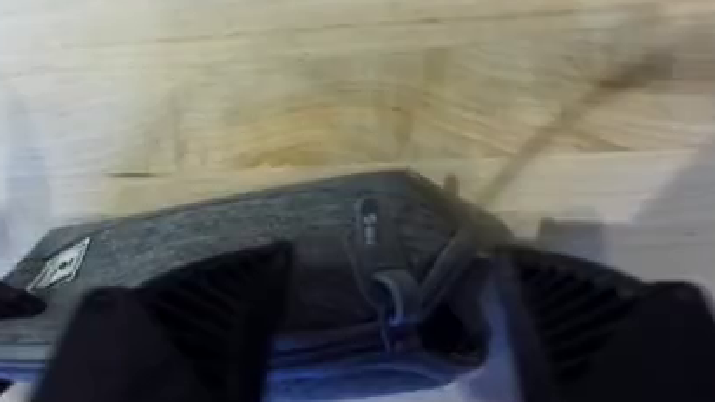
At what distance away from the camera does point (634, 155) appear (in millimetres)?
230

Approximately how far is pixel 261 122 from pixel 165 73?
2.39 inches

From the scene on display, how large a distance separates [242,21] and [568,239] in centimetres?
17.7

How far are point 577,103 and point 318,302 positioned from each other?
0.122 m

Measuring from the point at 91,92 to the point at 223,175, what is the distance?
0.094 metres

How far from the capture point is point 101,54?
1.103ft

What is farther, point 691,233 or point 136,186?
point 136,186

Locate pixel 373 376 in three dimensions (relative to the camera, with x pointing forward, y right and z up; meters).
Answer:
(0.222, 0.006, -0.062)

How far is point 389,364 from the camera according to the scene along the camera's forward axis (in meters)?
0.217

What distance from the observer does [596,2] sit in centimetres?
23.3

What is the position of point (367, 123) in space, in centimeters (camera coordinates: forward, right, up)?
(27.5, 0.4, 3.3)

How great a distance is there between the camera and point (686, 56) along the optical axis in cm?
22.2

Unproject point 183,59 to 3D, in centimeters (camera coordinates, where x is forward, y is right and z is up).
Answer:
(31.4, -8.5, 6.9)

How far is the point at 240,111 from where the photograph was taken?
11.88 inches

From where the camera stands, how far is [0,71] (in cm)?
36.9

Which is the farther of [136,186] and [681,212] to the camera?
[136,186]

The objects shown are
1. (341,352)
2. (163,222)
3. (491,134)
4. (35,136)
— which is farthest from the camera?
(35,136)

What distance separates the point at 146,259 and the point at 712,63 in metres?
0.231

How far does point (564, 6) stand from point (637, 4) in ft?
0.085

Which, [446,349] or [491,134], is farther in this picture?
[491,134]

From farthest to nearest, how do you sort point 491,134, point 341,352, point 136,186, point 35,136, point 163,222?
point 35,136 → point 136,186 → point 163,222 → point 491,134 → point 341,352

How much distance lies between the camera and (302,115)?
0.288 meters

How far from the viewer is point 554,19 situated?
0.788 feet
